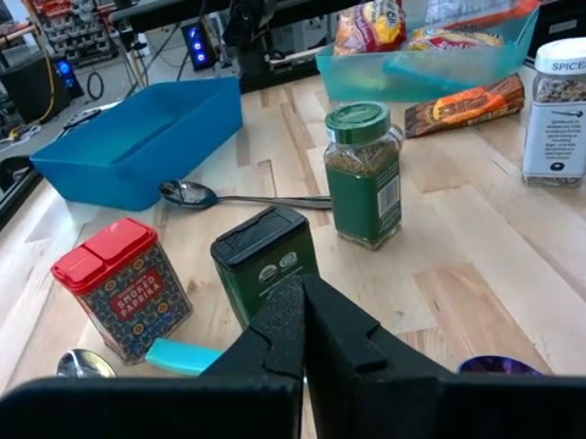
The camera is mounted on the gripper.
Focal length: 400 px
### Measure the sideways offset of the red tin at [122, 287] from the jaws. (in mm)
102 mm to the left

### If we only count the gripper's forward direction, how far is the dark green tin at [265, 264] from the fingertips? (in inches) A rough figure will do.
4 in

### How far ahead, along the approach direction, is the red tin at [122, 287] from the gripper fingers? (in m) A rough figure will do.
0.13 m

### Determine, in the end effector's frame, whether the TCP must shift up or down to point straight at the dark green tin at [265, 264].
down

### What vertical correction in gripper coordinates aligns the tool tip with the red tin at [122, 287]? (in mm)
72 mm down

